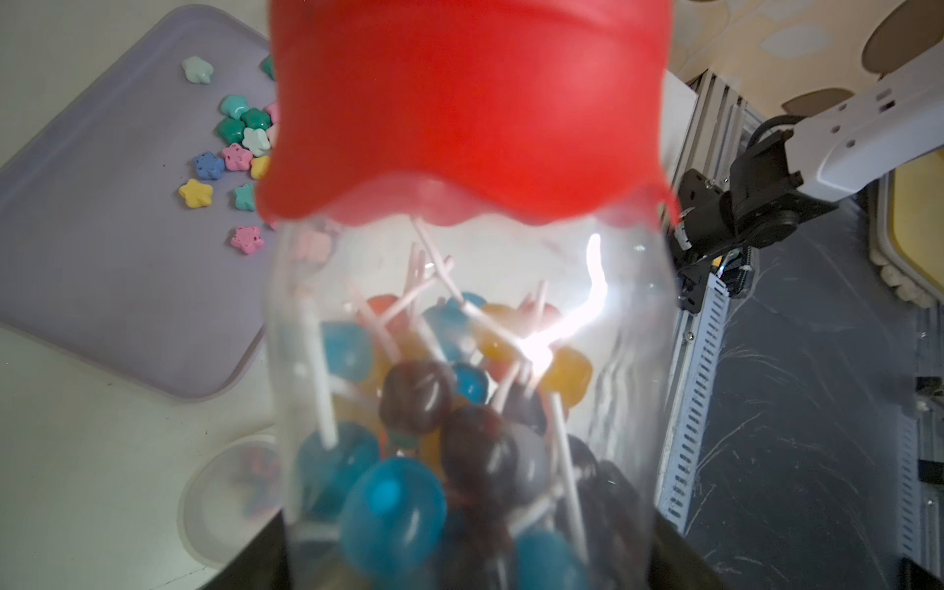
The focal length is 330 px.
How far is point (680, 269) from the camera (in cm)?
42.3
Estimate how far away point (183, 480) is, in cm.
24.8
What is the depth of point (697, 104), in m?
0.526
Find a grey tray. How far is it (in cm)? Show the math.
Position in the image: (126, 279)
Opposite edges: (137, 43), (137, 381)
Size in the image = 381 - 43 = 338 px
Real size: about 28.5 cm
Depth = focal length * real size / size in the image = 330 * 28.5 / 338 = 27.8 cm
